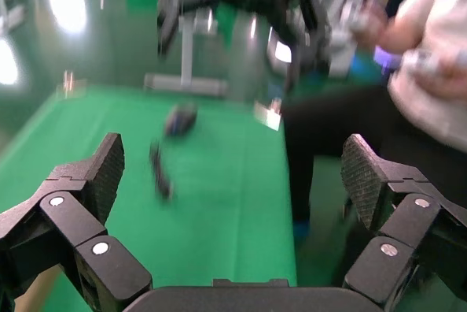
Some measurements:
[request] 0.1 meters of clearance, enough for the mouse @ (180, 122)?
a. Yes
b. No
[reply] a.
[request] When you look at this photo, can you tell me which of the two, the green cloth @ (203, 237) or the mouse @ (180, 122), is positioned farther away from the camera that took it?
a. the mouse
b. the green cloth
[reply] a.
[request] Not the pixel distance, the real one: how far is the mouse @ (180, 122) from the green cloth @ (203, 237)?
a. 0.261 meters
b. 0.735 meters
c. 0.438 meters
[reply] a.
